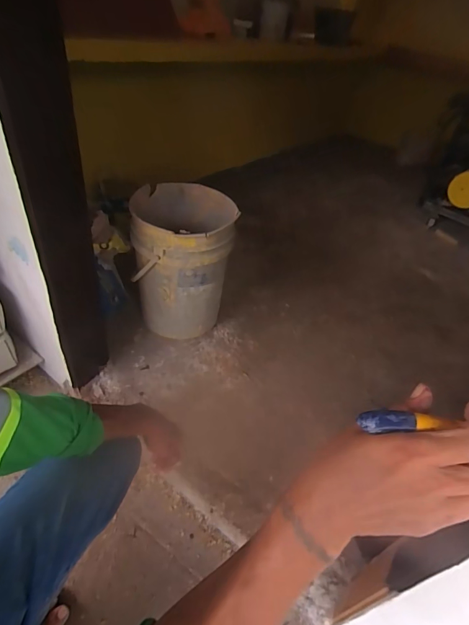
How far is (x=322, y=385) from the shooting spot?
3.529ft

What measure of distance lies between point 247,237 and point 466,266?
1.164m

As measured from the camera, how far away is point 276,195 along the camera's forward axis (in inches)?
82.79

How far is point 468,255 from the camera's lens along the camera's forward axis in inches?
76.28

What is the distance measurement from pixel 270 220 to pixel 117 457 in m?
1.599

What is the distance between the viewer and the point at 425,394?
0.275 meters

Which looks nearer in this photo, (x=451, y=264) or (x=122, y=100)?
(x=122, y=100)

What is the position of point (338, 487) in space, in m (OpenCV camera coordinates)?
(0.073, 0.124, 0.251)

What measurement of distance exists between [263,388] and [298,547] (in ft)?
2.636

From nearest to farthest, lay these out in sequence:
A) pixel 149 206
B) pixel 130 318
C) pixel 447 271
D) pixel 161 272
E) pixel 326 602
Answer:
pixel 326 602 < pixel 161 272 < pixel 149 206 < pixel 130 318 < pixel 447 271

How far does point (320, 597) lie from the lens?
2.294 ft

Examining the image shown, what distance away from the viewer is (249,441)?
90.4cm

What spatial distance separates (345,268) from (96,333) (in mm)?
1211

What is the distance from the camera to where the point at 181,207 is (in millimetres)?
1101

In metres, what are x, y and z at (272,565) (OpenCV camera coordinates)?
(0.026, 0.177, 0.250)

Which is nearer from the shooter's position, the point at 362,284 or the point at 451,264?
the point at 362,284

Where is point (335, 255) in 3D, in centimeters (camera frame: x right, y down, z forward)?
(50.7, -28.5, 179.1)

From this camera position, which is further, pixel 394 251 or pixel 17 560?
pixel 394 251

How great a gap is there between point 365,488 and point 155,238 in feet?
2.545

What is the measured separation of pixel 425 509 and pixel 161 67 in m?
1.422

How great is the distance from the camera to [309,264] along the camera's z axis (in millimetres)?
1687

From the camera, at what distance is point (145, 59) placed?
1.149 m

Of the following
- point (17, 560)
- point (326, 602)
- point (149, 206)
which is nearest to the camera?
point (17, 560)
